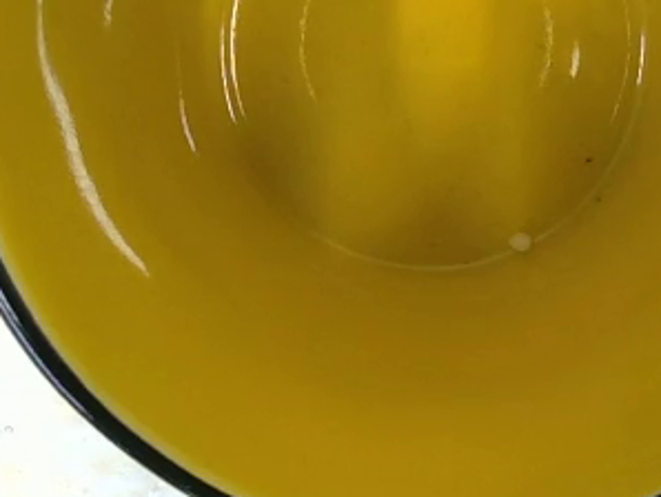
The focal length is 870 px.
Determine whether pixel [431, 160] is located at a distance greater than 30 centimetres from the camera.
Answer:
no
